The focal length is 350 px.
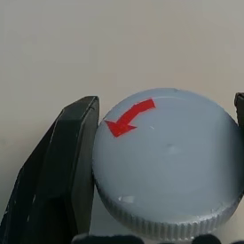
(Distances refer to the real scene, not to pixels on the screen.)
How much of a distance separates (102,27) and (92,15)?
15 millimetres

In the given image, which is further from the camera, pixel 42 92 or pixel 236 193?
pixel 42 92

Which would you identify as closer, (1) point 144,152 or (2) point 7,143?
(1) point 144,152

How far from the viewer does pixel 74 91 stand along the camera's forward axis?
0.176 meters

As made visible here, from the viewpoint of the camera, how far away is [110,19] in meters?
0.207

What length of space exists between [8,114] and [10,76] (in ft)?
0.086

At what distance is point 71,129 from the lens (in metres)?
0.099

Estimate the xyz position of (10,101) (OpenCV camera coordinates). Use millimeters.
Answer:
(-56, -11, 178)

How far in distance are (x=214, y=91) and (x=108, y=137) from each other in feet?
0.243

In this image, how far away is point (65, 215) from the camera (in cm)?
8.4

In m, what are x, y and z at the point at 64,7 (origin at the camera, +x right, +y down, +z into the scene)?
(-0.037, -0.074, 0.220)

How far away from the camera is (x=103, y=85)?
0.576 feet

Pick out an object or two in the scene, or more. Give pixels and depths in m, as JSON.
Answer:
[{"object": "flat grey round cap", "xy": [167, 161], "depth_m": 0.104}]

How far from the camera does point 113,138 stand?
0.110 m

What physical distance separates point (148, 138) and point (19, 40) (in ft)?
0.435

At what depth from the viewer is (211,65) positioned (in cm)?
17.2

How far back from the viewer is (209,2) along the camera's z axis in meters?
0.203
